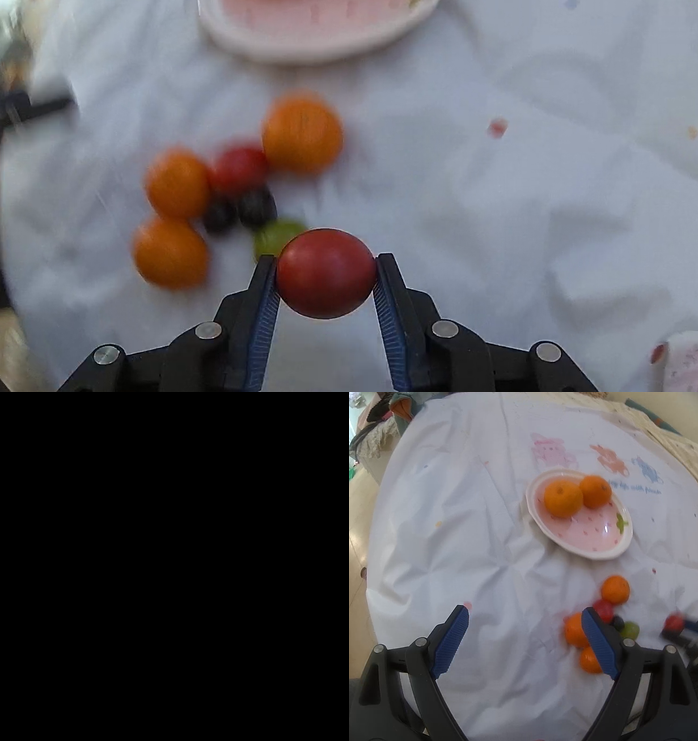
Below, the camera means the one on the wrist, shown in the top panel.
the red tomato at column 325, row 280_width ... 0.03 m.
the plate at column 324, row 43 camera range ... 0.20 m.
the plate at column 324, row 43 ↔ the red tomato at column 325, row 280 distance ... 0.15 m.
